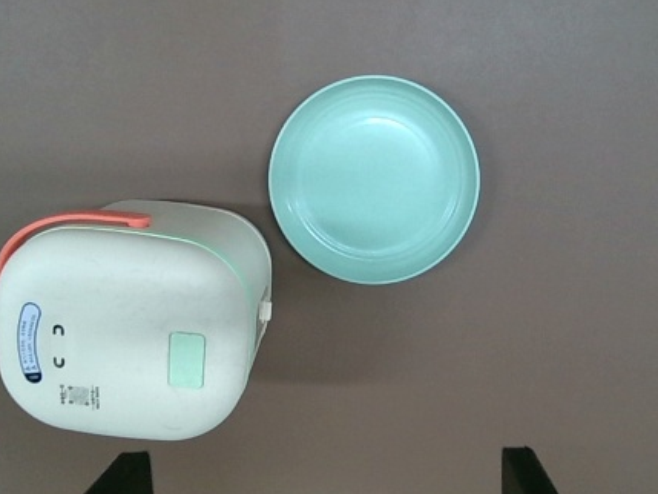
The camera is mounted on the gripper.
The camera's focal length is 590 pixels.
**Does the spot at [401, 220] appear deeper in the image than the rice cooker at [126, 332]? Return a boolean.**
true

